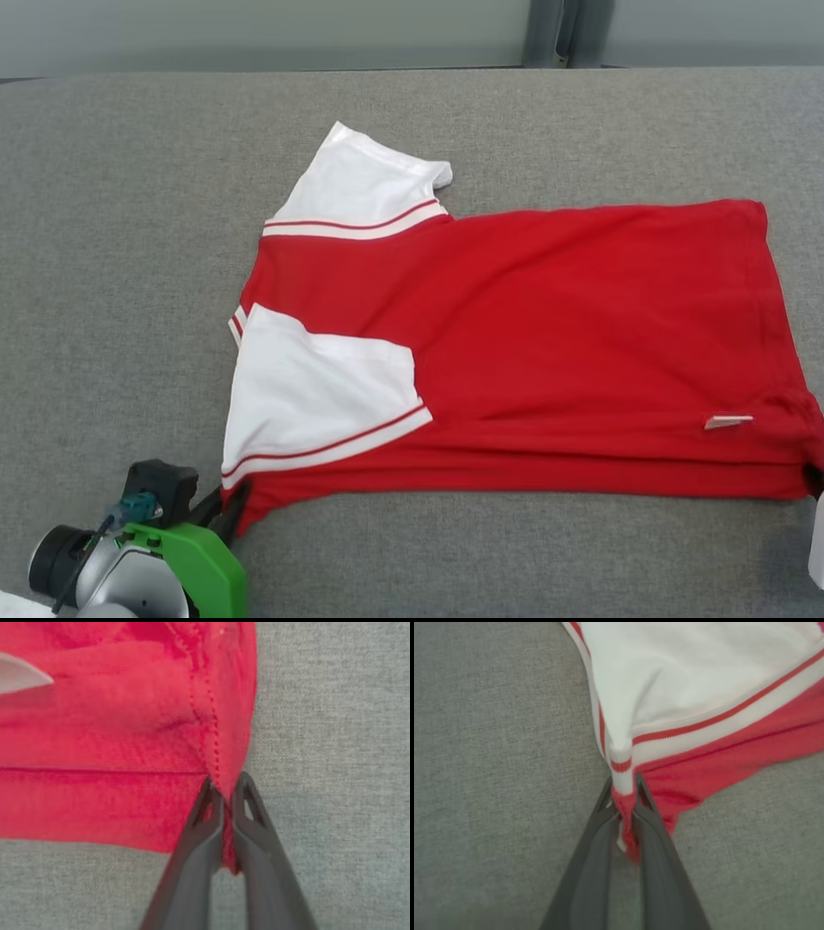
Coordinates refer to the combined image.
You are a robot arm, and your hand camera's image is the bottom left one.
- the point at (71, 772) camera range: 11.8 cm
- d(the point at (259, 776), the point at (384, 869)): 5.7 cm
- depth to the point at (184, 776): 11.5 cm
